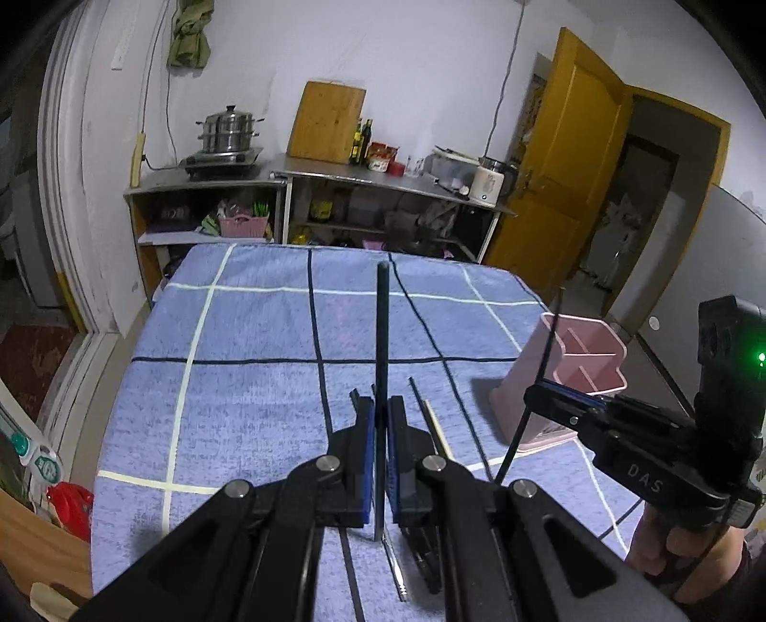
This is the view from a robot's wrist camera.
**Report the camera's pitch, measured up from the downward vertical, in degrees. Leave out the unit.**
54

